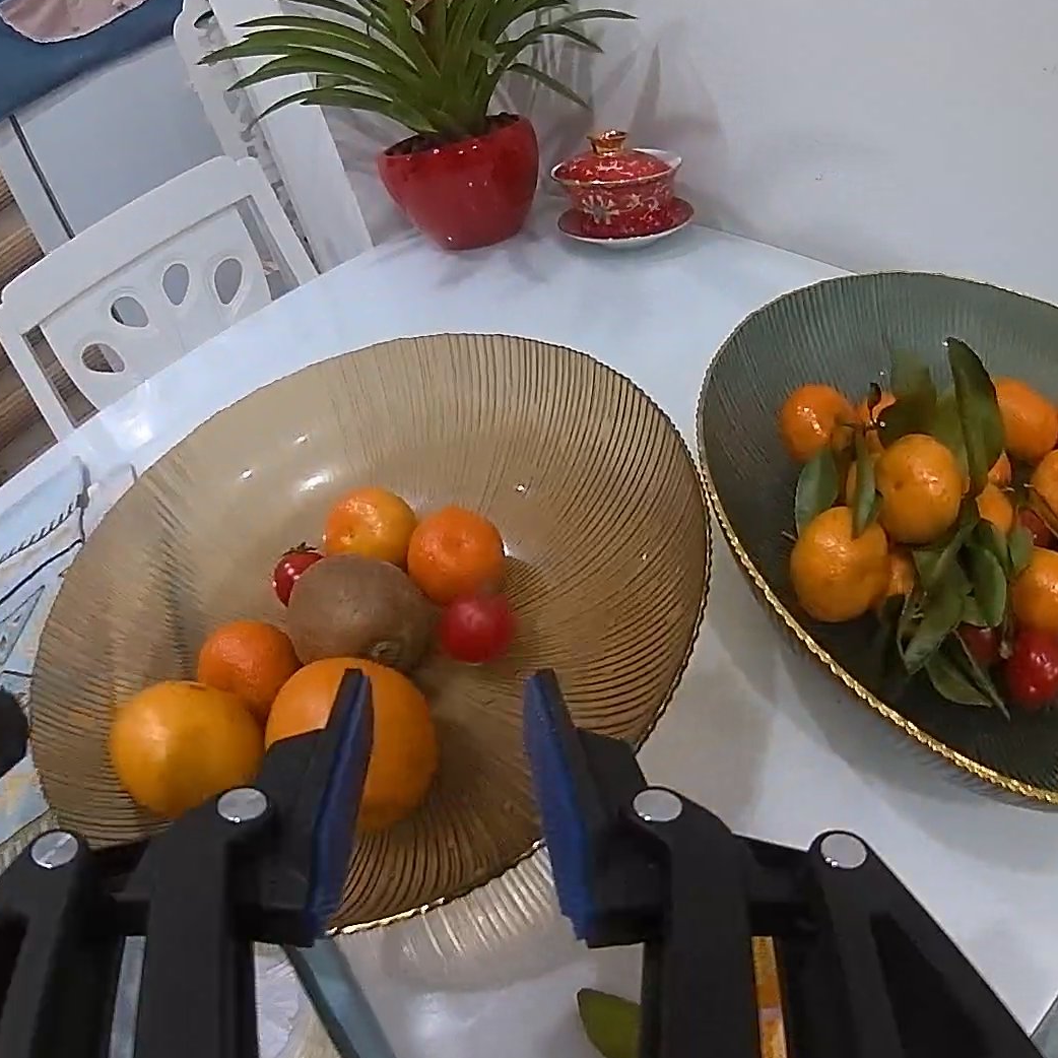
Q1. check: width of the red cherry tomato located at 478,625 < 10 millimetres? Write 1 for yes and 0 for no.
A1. 0

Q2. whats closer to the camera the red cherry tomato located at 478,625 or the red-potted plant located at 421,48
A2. red cherry tomato

